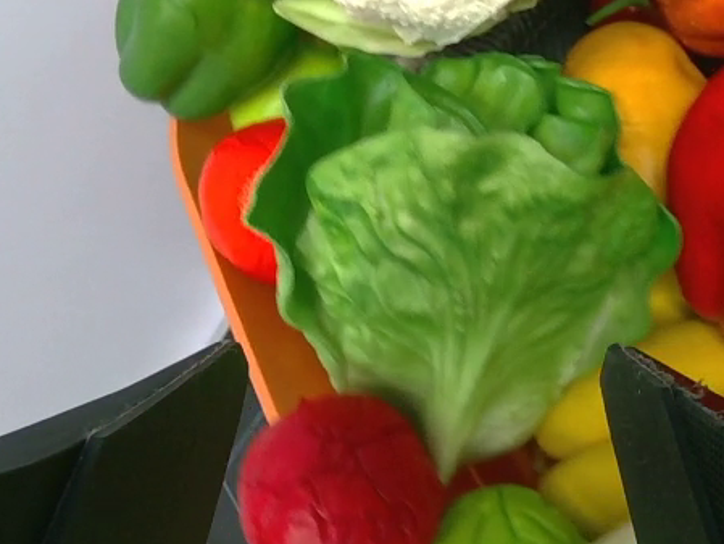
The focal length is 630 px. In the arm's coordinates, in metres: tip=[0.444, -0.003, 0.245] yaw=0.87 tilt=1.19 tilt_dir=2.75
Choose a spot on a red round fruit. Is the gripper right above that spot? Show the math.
Red round fruit: pixel (339, 488)
Where the gripper would land: (588, 385)
Gap right in the image ≈ -0.046 m
Gap up in the image ≈ -0.032 m
Image right, in the arm's axes = (cos(yaw), sin(yaw)) = (cos(0.87), sin(0.87)) = (0.645, 0.764)
Image up, in the arm's axes = (-sin(yaw), cos(yaw)) = (-0.764, 0.645)
Move = gap right * image right + gap up * image up = -0.046 * (0.645, 0.764) + (-0.032) * (-0.764, 0.645) = (-0.005, -0.056) m
Goal = tip + move = (0.444, -0.003) + (-0.005, -0.056) = (0.439, -0.059) m
Distance to move = sqrt((-0.005)^2 + (-0.056)^2) = 0.056 m
Lined up (within 0.02 m)? 0.056 >= 0.02, so no
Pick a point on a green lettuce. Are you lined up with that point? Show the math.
Green lettuce: pixel (468, 265)
Where the gripper would land: (588, 385)
Gap right in the image ≈ -0.002 m
Gap up in the image ≈ 0.029 m
Image right, in the arm's axes = (cos(yaw), sin(yaw)) = (cos(0.87), sin(0.87)) = (0.645, 0.764)
Image up, in the arm's axes = (-sin(yaw), cos(yaw)) = (-0.764, 0.645)
Move = gap right * image right + gap up * image up = -0.002 * (0.645, 0.764) + 0.029 * (-0.764, 0.645) = (-0.023, 0.017) m
Goal = tip + move = (0.444, -0.003) + (-0.023, 0.017) = (0.421, 0.014) m
Distance to move = sqrt((-0.023)^2 + 0.017^2) = 0.029 m
Lined up (within 0.02 m)? 0.029 >= 0.02, so no
